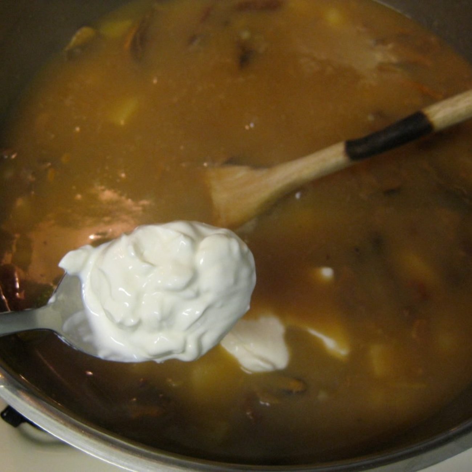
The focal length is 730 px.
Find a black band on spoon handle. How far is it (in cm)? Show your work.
Location: (390, 137)
Endpoints: (347, 154), (430, 122)
Apparent size = sqrt((430 - 347)**2 + (154 - 122)**2) = 89 px
True size ~ 4.2 cm
Distance from the camera = focal length * true size / apparent size = 730 * 4.2 / 89 = 34.4 cm
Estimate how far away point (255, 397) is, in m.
0.332
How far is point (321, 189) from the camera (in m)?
0.363
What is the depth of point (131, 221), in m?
0.355
